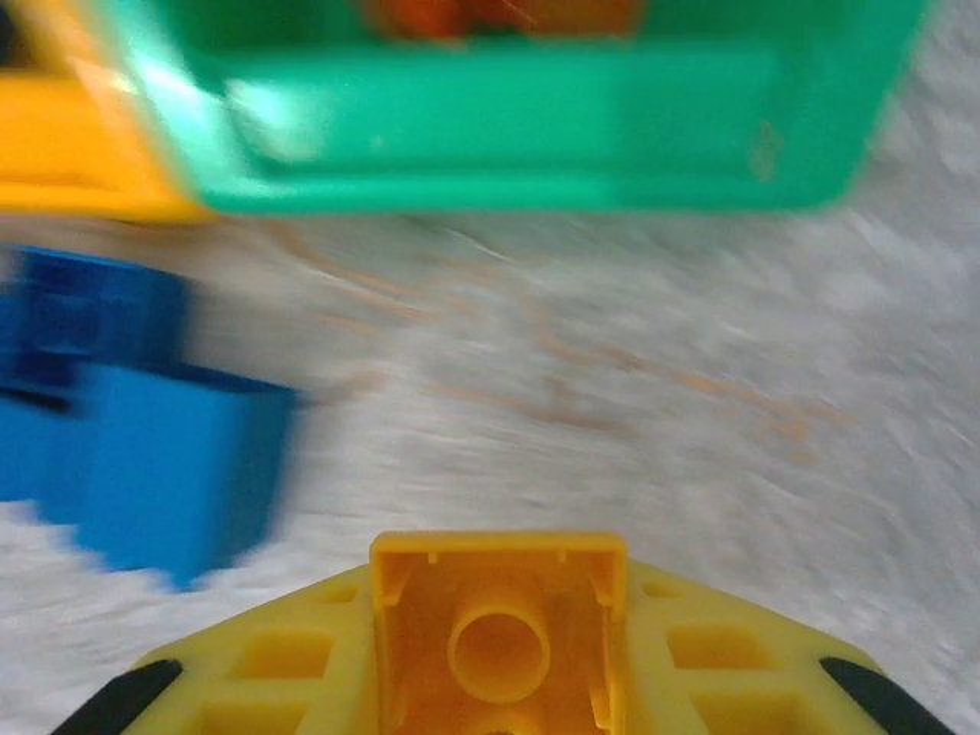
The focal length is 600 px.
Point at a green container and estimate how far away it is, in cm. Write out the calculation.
Pixel: (740, 103)
Edge pixels: (147, 107), (879, 107)
Apparent size = 879 - 147 = 732 px
Physical size ~ 11.8 cm
Depth = focal length * physical size / apparent size = 600 * 11.8 / 732 = 9.7 cm
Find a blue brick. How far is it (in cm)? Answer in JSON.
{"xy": [186, 473], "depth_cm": 11.7}
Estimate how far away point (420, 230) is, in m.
0.144
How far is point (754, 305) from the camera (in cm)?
13.3
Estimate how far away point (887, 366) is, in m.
0.129
